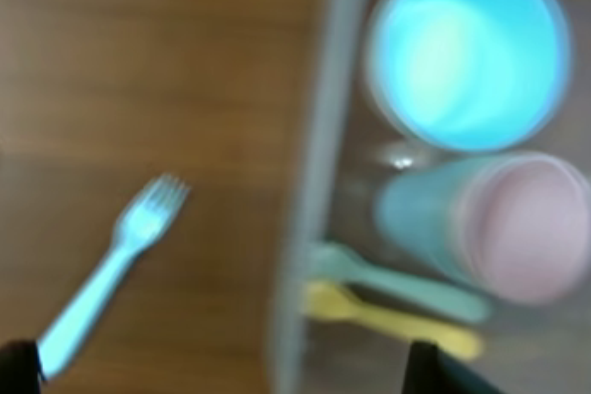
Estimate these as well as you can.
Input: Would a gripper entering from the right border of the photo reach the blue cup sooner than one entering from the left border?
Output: Yes
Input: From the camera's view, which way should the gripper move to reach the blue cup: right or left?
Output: Right
